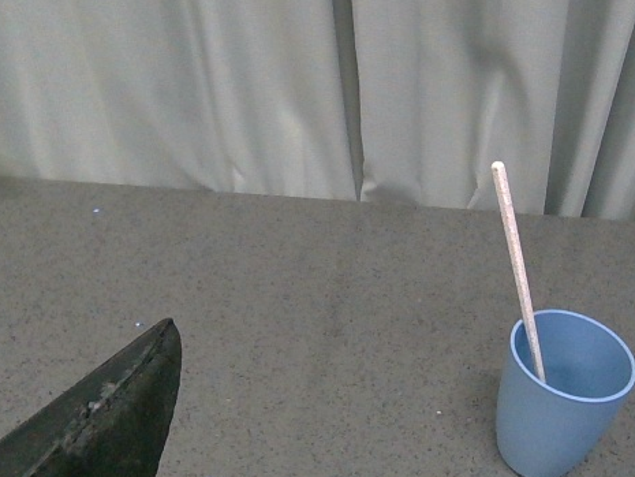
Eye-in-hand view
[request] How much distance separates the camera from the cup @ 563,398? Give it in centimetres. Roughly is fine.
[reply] The camera is 30 centimetres from the cup @ 563,398.
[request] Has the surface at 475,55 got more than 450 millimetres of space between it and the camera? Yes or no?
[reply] Yes
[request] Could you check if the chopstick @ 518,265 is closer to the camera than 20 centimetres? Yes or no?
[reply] No
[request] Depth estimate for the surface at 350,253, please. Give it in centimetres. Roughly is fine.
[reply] Its depth is about 61 centimetres.
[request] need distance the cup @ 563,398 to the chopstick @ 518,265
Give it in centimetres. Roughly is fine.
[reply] Around 8 centimetres, point to point.
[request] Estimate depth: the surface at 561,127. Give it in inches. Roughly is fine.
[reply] Roughly 25 inches from the viewpoint.
